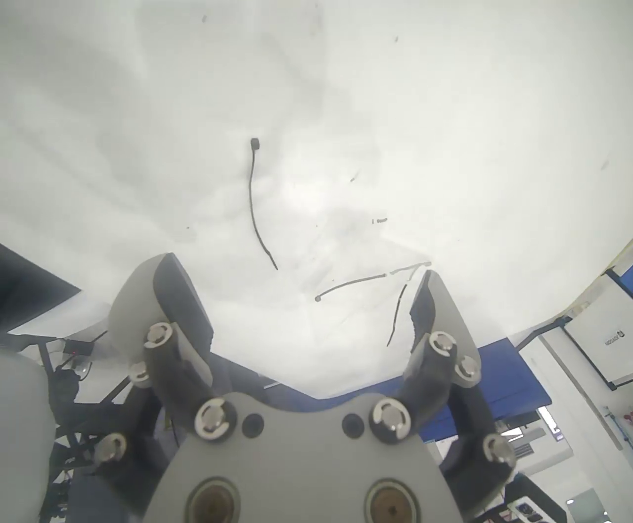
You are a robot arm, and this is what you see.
As seen in the photo, which lies farther from the camera: the point at (243, 300) or the white tabletop at (444, 123)?
the point at (243, 300)

As seen in the photo, which lies farther from the camera: the point at (283, 44) or the point at (429, 213)?
the point at (429, 213)

As seen in the photo, which lies farther from the camera: the point at (427, 62) or the point at (98, 70)?
the point at (427, 62)

As seen in the photo, which lies farther from the camera: the point at (169, 138) or the point at (55, 271)?
the point at (55, 271)

how far is it the white tabletop at (444, 123) to the point at (169, 138)
Measure in centimetres. No need to be exact. Write numbers in words.
fourteen centimetres

If you stretched a string from the point at (427, 62) straight to the point at (283, 44), how long would it be? Measure in centimetres. No need to be exact. Write numbers in words.
six centimetres

